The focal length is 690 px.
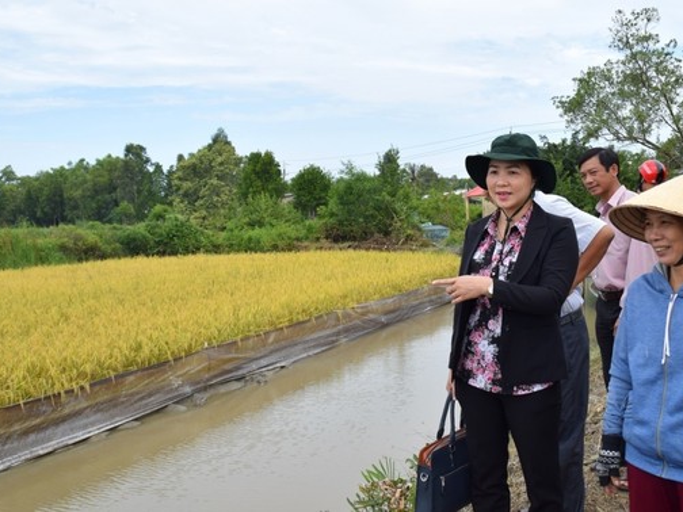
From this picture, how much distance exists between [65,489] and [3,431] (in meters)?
0.54

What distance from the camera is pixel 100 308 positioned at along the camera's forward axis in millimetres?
7798

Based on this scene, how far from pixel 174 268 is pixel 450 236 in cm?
787

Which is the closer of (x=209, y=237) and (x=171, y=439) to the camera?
(x=171, y=439)

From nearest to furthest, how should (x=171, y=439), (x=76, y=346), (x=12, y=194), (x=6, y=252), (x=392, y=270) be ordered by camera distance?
1. (x=171, y=439)
2. (x=76, y=346)
3. (x=392, y=270)
4. (x=6, y=252)
5. (x=12, y=194)

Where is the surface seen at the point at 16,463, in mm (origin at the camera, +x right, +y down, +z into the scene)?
(-1924, 1234, 4098)

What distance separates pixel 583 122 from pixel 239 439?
13.3 metres

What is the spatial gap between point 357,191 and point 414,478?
15361 mm

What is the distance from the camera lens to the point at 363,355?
7048 millimetres

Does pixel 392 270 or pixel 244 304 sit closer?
pixel 244 304

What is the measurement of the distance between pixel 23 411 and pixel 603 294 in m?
3.41

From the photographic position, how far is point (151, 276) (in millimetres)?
10932

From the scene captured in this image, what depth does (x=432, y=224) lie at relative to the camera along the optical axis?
21.2 meters

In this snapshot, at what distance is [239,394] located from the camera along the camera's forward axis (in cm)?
564

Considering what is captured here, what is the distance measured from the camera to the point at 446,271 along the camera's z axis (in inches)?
453

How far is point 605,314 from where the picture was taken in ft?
9.17

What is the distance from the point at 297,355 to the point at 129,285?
4.19 m

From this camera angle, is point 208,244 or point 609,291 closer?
point 609,291

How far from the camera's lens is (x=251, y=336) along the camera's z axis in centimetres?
625

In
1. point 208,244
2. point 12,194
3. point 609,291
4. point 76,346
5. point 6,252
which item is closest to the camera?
point 609,291

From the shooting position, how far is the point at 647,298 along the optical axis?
5.10 feet

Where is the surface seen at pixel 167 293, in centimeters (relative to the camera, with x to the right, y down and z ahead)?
(-228, 49, 901)

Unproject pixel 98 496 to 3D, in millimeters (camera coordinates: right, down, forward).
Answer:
(-1343, 1329, 3809)
